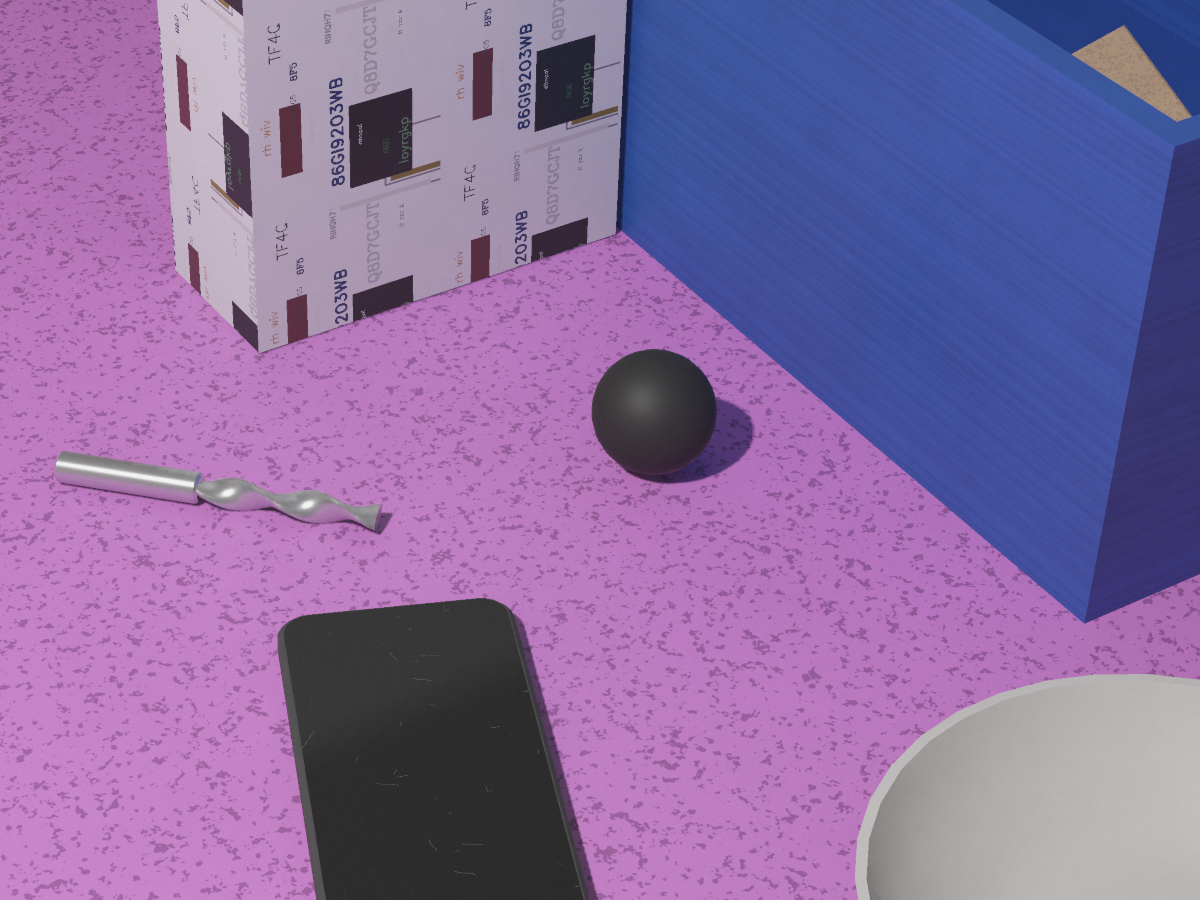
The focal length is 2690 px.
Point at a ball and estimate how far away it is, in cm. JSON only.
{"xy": [654, 411], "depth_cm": 85.8}
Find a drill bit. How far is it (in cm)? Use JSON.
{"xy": [199, 489], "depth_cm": 85.7}
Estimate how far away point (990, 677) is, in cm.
81.0
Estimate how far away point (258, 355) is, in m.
0.93
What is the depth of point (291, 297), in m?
0.93
